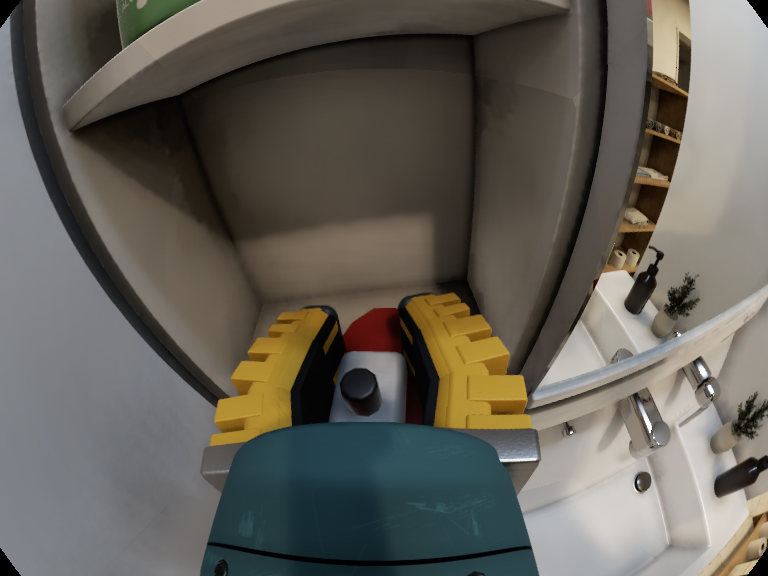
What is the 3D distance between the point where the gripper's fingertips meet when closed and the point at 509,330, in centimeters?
7.7

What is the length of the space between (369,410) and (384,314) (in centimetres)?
6.9

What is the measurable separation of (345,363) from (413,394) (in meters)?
0.033

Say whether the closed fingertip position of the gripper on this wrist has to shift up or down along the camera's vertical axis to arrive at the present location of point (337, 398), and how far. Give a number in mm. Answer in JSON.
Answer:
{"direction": "down", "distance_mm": 19}

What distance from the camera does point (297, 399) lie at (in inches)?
2.87

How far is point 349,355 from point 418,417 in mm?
39

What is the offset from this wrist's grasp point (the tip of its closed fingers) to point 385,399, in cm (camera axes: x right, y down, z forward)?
(0.6, 1.8, -1.8)

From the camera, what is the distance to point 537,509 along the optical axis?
0.322 metres

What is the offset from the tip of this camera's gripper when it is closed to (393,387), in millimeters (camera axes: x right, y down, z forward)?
(9, 14, -14)

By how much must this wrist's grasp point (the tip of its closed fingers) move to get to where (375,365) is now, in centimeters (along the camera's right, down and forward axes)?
(0.2, 0.7, -0.6)

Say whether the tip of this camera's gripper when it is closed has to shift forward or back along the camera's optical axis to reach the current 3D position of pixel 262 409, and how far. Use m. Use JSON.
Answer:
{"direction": "back", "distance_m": 0.049}

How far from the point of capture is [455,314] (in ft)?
0.327

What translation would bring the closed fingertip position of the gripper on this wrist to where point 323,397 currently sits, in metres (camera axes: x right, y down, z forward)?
(-0.017, 0.016, -0.022)

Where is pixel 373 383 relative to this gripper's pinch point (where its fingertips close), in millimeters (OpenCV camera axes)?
(2, 7, -29)

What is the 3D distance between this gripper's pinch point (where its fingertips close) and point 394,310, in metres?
0.042

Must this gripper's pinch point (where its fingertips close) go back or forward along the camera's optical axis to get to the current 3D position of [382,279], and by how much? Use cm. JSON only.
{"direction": "forward", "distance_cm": 9.8}

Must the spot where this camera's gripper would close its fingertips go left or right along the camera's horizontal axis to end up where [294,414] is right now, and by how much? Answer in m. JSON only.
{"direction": "left", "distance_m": 0.019}

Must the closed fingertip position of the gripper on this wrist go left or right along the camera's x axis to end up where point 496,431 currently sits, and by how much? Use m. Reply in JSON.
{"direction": "right", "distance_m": 0.030}

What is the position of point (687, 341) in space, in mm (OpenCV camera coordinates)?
(238, 42, 122)

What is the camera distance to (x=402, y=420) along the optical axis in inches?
3.72
